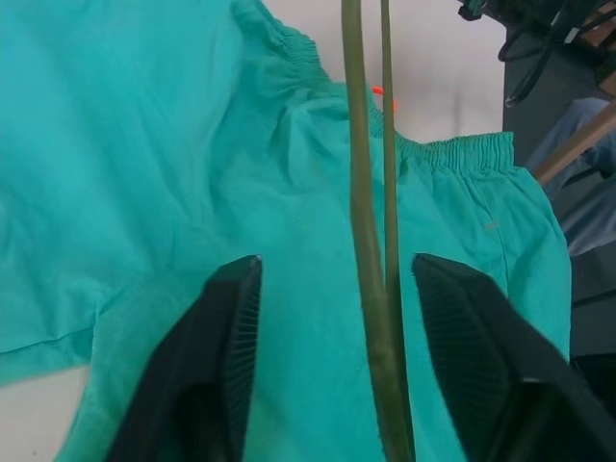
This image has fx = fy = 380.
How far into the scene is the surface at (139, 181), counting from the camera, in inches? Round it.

roughly 8 inches

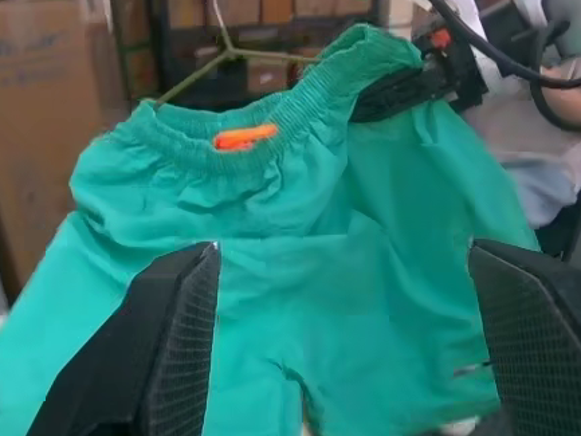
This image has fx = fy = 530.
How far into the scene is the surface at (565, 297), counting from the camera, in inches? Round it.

roughly 3 inches

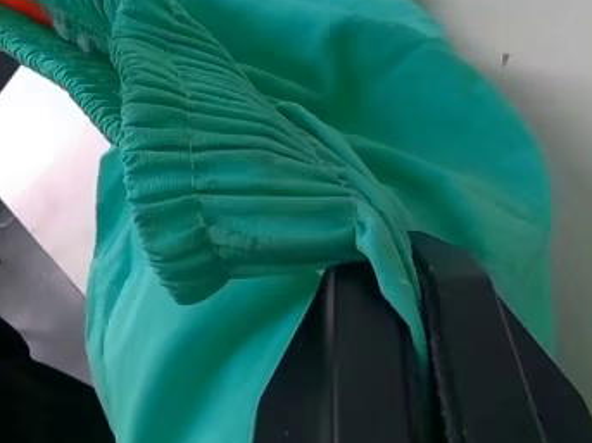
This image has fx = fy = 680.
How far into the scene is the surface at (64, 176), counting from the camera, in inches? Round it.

roughly 17 inches

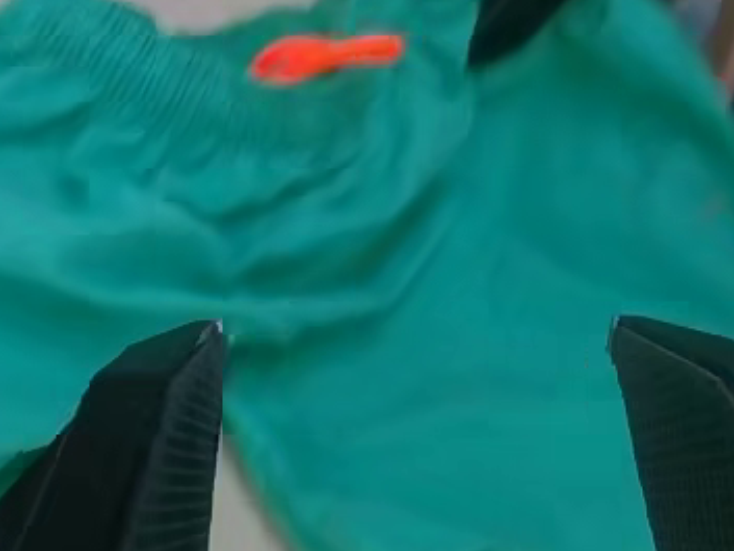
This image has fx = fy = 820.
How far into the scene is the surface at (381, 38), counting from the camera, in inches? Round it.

roughly 11 inches

